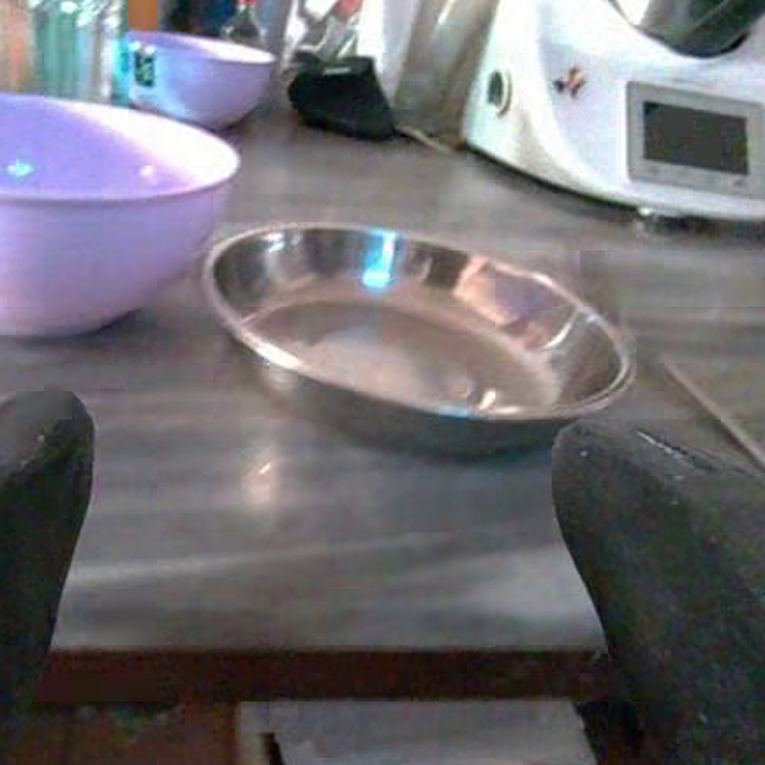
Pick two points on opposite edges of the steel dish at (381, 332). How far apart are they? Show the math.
Physical size ≈ 14.0 cm
Edges: (201, 277), (610, 403)
Apparent size = √((610 − 201)² + (403 − 277)²) = 428 px
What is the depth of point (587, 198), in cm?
59.0
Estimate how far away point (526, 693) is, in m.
0.175
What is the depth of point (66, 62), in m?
0.406
